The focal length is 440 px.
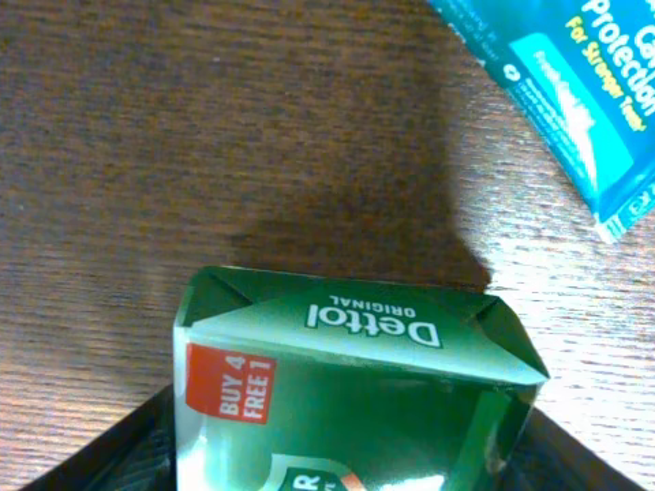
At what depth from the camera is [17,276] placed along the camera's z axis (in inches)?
3.34

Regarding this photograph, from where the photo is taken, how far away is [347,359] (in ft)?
0.20

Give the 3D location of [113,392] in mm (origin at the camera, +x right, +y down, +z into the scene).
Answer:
(-47, 32, 96)

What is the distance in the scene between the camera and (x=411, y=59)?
0.07 m

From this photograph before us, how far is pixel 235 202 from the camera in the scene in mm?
79

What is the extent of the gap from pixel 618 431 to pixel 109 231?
0.12 metres

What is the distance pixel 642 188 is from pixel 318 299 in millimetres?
55

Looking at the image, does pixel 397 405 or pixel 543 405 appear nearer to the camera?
pixel 397 405

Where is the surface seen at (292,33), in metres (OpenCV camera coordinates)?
(-0.005, -0.033, 0.069)

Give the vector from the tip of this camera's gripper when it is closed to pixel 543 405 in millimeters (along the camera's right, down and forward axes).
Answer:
(49, 1, 4)

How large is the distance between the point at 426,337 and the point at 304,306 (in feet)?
0.06

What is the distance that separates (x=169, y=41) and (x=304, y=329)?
0.162 feet

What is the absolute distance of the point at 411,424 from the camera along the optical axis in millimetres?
64

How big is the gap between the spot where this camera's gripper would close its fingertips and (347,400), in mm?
35

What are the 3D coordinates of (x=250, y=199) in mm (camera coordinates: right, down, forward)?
(-14, -8, 79)

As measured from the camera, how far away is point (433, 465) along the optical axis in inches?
2.61

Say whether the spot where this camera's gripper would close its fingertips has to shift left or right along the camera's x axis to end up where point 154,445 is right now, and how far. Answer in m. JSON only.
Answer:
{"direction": "left", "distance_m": 0.028}

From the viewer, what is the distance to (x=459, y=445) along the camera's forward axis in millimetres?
65

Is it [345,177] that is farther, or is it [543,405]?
[543,405]

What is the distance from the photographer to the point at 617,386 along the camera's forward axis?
0.319ft

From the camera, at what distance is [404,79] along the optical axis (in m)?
0.07

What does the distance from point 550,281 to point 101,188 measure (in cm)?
8.6

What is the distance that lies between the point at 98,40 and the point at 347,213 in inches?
1.93
